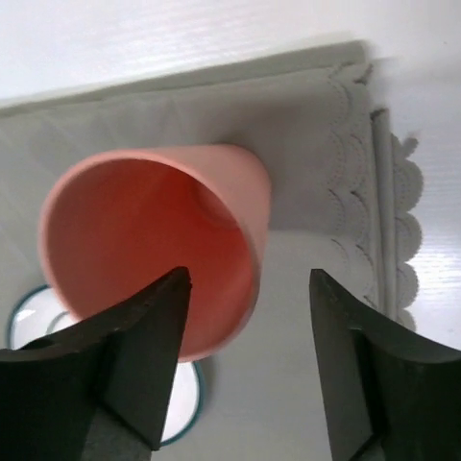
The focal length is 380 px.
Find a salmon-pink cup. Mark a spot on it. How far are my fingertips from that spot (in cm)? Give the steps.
Where the fingertips would meet: pixel (248, 276), depth ≈ 14.9 cm
Salmon-pink cup: pixel (153, 250), depth ≈ 20.4 cm
Ahead = object depth − fingertip depth = 20.4 − 14.9 = 5.5 cm
Right of the fingertips ≈ -5.4 cm
Down from the fingertips ≈ -0.7 cm
Total distance = √(ahead² + right² + down²) = √(5.5² + (-5.4)² + (-0.7)²) = 7.7 cm
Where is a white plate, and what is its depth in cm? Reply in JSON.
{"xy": [29, 312], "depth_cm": 31.6}
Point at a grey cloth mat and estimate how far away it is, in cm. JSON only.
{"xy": [313, 145], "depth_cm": 22.9}
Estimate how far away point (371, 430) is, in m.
0.067
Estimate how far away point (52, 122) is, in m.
0.259
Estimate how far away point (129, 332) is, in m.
0.086
